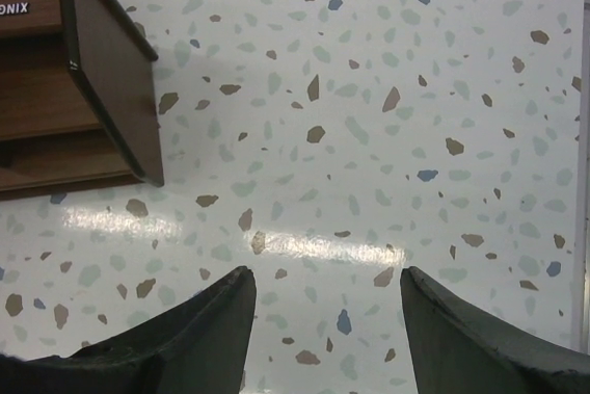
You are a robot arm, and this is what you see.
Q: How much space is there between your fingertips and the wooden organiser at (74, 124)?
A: ~0.237 m.
